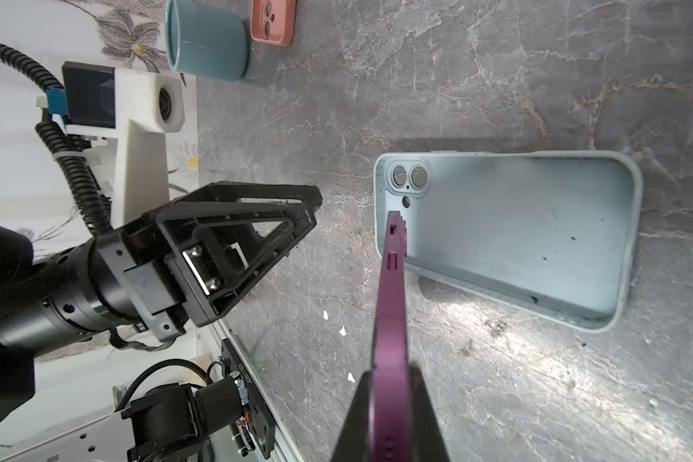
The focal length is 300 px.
### Would the blue-grey cup sit on the left once the photo is rotated through 180 degrees?
No.

### If we cropped this photo down to only its right half, would the blue-grey cup still be in it?
No.

